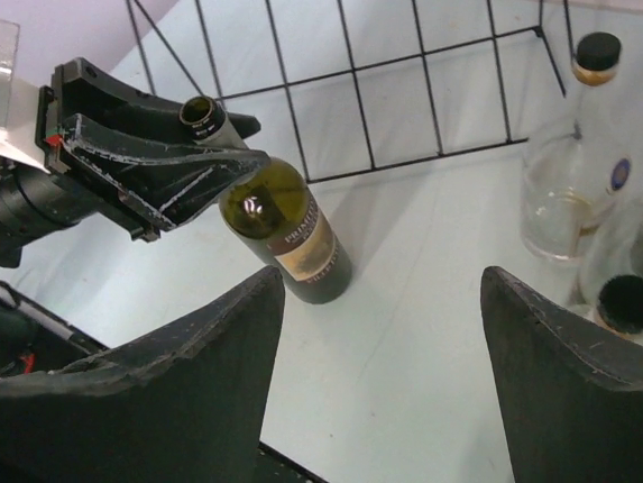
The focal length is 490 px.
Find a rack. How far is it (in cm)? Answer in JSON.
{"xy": [320, 78], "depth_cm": 72.9}
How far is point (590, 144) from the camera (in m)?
0.376
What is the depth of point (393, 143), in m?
0.640
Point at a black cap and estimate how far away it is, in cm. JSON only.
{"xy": [600, 47], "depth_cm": 31.8}
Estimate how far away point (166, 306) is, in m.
0.580
